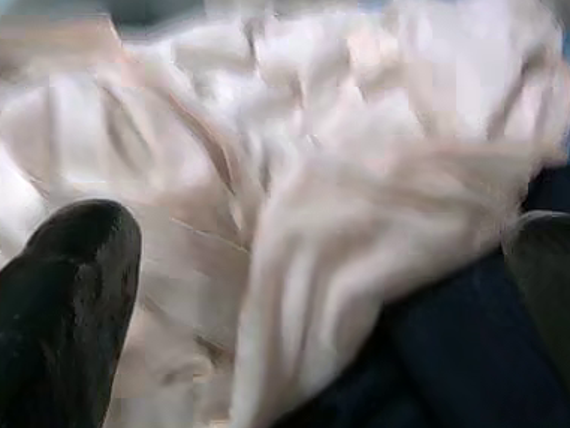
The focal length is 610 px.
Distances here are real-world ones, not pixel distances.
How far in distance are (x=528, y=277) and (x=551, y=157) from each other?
13.9cm

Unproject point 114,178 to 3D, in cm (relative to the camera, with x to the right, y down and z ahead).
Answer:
(-4.2, -0.9, 15.2)

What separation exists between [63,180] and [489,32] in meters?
0.184

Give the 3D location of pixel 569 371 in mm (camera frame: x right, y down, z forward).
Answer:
(40, 22, 86)

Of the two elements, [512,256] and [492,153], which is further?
[492,153]

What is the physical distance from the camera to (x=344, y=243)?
6.94 inches

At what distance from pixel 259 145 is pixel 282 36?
0.083 meters

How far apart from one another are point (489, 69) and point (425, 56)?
1.05 inches

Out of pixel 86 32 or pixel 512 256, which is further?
pixel 86 32

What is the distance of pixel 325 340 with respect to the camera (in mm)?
170

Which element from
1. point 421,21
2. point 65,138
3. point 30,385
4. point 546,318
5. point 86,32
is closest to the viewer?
point 30,385

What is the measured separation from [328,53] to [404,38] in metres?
0.033

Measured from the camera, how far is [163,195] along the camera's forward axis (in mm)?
157

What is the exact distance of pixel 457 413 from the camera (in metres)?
0.162

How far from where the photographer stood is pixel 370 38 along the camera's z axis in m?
0.263

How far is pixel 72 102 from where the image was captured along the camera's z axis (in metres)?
0.155

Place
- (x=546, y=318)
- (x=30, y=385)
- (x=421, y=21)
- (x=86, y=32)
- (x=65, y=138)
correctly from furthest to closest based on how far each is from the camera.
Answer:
(x=421, y=21)
(x=86, y=32)
(x=65, y=138)
(x=546, y=318)
(x=30, y=385)

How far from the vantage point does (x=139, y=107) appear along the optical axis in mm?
163

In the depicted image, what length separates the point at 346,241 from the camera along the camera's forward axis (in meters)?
0.177

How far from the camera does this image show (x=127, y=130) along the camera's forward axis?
15.9cm

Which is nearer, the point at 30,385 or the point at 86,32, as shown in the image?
the point at 30,385

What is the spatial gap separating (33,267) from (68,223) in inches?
0.53

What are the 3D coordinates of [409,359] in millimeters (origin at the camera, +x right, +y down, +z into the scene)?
(35, 41, 174)
